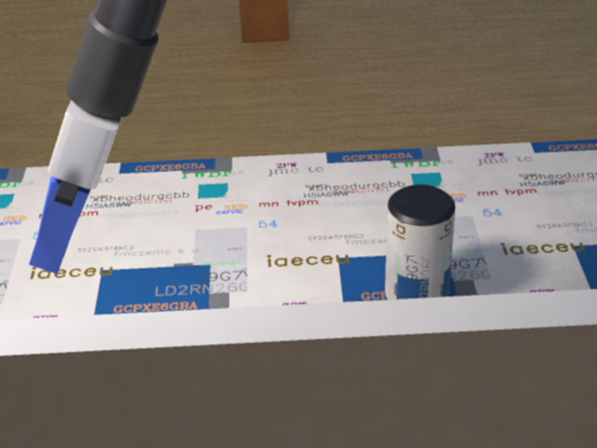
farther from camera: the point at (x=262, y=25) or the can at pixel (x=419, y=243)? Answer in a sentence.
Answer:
Comparing the point at (x=262, y=25) with the can at pixel (x=419, y=243), the object at greater depth is the point at (x=262, y=25).
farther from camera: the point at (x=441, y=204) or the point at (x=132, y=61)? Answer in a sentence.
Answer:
Comparing the point at (x=441, y=204) with the point at (x=132, y=61), the object at greater depth is the point at (x=441, y=204).
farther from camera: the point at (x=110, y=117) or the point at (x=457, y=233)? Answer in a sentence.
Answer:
Comparing the point at (x=110, y=117) with the point at (x=457, y=233), the object at greater depth is the point at (x=457, y=233).
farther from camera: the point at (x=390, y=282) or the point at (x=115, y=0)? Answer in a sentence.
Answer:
Comparing the point at (x=390, y=282) with the point at (x=115, y=0), the object at greater depth is the point at (x=390, y=282).
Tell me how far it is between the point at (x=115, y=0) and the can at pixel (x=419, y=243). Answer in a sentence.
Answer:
The 3D distance between the point at (x=115, y=0) and the can at pixel (x=419, y=243) comes to 43 cm.
